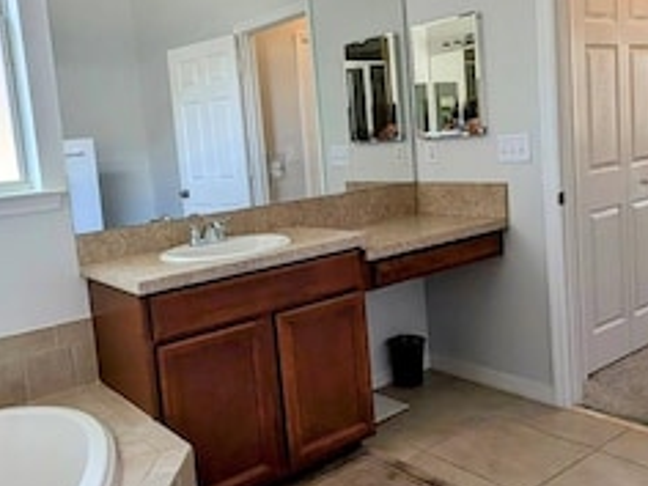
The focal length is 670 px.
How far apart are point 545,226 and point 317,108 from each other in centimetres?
113

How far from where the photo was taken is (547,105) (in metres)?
2.73

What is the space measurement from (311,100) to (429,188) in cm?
74

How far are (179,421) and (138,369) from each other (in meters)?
0.21

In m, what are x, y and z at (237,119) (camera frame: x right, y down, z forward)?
(-0.37, -0.53, 2.80)

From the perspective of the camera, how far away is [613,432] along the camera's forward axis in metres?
2.72

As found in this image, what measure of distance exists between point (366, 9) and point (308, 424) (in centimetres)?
191

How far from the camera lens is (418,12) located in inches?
124

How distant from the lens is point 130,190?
2520 millimetres

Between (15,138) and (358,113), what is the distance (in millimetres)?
1545

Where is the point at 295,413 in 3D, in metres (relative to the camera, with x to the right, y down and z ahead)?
(-0.11, 0.59, 2.41)

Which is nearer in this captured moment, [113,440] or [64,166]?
[113,440]

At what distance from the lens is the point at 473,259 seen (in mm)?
2940

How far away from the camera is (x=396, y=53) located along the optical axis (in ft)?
10.5

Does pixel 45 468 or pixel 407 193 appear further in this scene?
pixel 407 193

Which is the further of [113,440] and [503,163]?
[503,163]

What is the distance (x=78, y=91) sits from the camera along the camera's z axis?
92.6 inches

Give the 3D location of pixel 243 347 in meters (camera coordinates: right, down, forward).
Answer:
(-0.27, 0.34, 2.24)

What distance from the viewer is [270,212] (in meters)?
2.90

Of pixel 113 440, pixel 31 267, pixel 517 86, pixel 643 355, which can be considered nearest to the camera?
pixel 113 440

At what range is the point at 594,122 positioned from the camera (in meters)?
3.03

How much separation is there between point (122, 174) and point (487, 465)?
173 centimetres

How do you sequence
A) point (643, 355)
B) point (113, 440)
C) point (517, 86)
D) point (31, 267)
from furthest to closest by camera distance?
point (643, 355)
point (517, 86)
point (31, 267)
point (113, 440)
